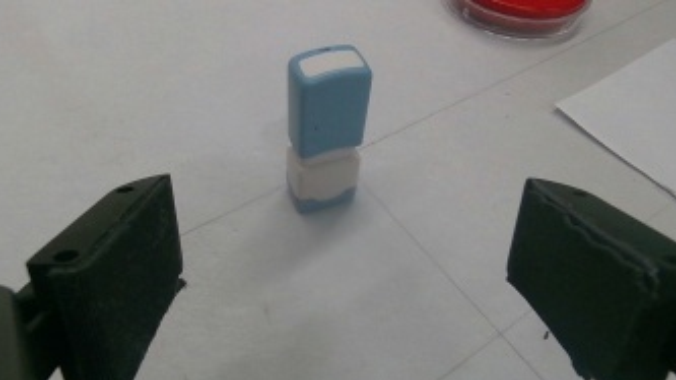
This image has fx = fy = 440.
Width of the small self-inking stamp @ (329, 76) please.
2.3 centimeters

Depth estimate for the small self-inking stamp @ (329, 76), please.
12.2 centimeters

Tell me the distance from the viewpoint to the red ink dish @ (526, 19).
22.6 centimeters

